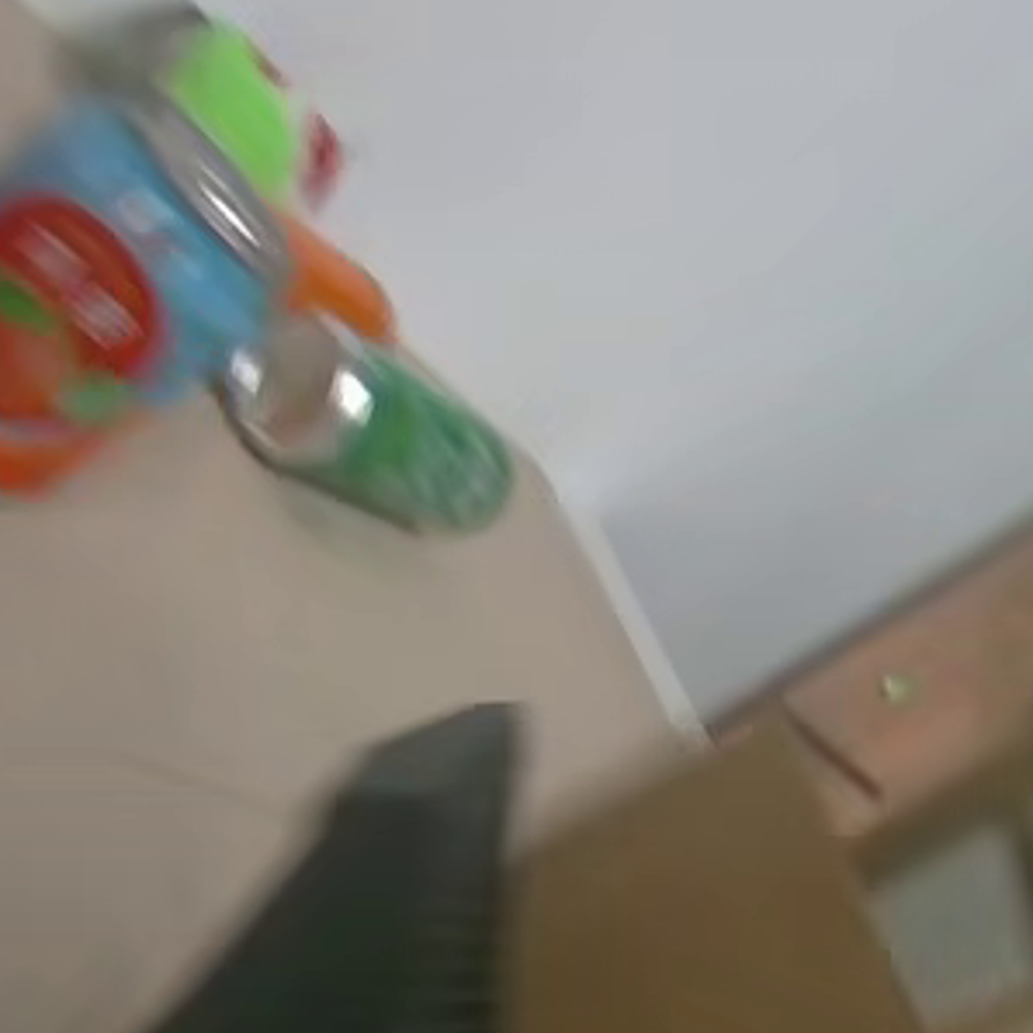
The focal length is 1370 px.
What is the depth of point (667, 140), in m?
0.751
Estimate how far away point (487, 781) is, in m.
0.089
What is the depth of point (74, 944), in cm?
26.9
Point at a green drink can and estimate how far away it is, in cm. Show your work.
Pixel: (334, 410)
Edges: (339, 495), (400, 356)
Apparent span = √((400 - 339)² + (495 - 356)²) = 152 px
Actual span ≈ 5.8 cm
Distance = focal length × actual span / apparent span = 1370 × 5.8 / 152 = 52.3 cm
